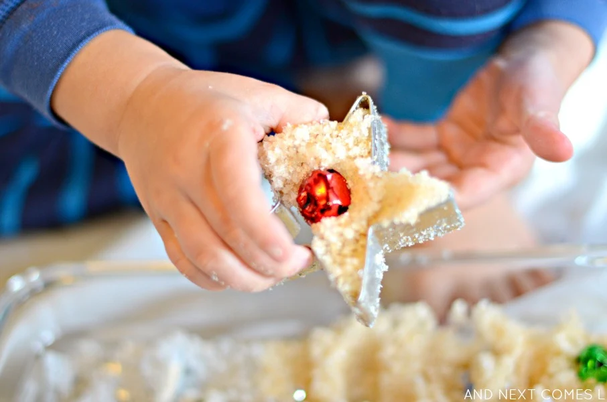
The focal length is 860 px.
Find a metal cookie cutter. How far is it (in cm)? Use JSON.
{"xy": [389, 233], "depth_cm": 26.4}
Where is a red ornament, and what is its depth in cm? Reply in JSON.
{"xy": [323, 195], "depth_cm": 26.3}
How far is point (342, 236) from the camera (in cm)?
26.4
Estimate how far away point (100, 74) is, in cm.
29.6
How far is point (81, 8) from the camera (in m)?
0.31
